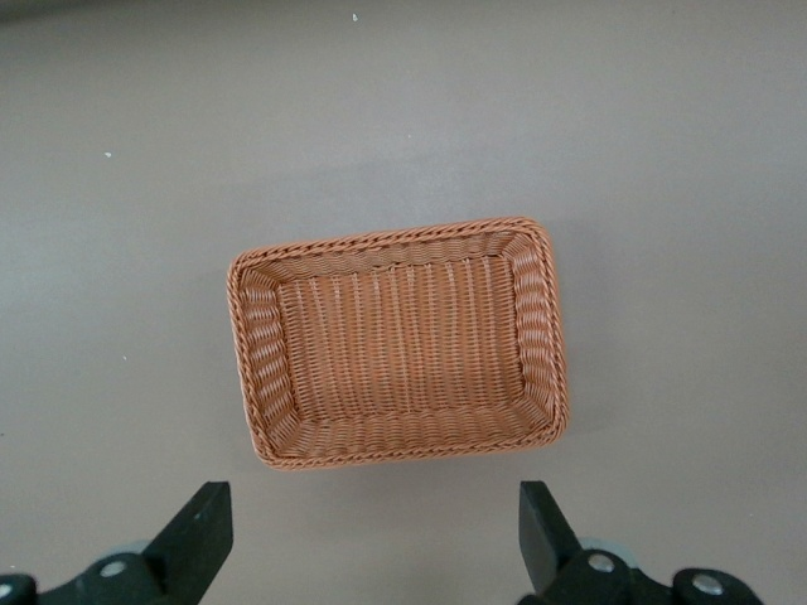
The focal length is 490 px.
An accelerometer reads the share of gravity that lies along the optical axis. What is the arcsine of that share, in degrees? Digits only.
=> 85
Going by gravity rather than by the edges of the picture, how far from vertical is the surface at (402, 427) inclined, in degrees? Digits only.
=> 23
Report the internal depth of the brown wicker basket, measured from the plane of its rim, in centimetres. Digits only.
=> 6
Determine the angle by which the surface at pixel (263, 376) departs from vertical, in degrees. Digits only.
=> 21
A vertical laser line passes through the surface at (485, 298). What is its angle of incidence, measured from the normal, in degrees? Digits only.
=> 2
